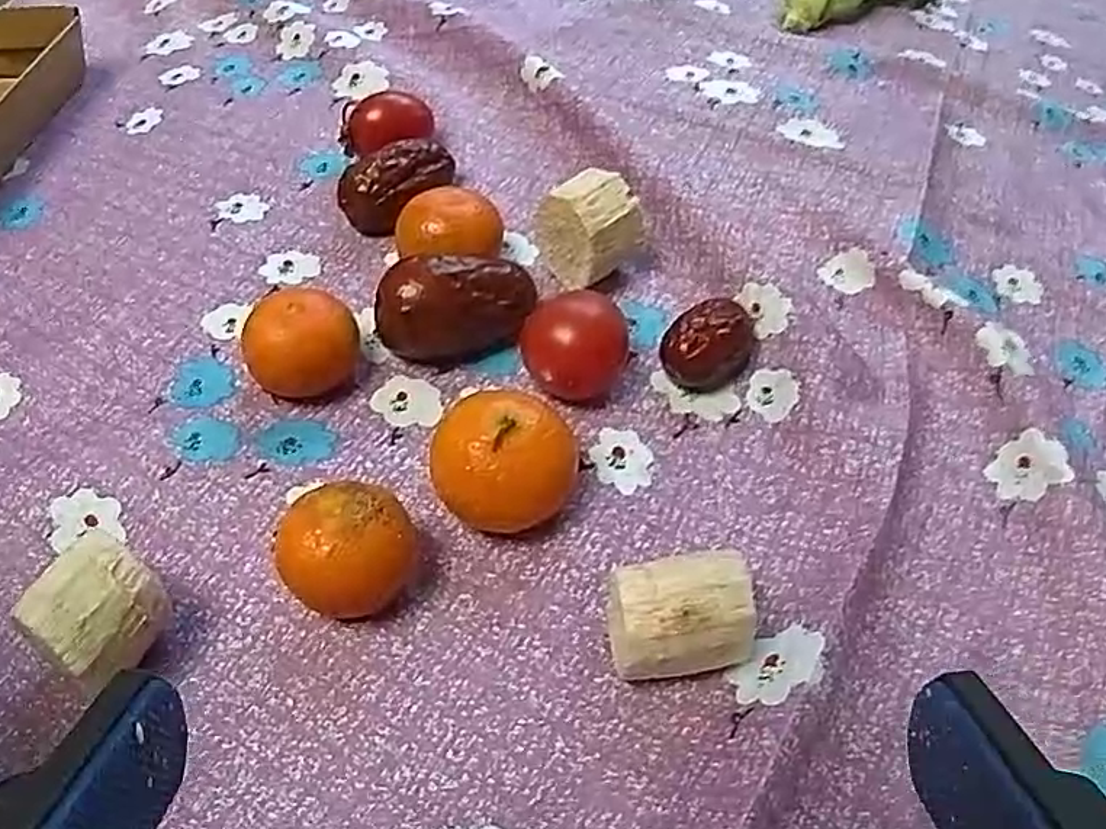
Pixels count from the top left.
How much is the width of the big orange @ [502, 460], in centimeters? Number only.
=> 3.6
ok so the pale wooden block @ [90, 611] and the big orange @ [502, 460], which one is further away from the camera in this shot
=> big orange
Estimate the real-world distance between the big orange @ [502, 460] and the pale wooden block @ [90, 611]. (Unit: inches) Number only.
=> 4.0
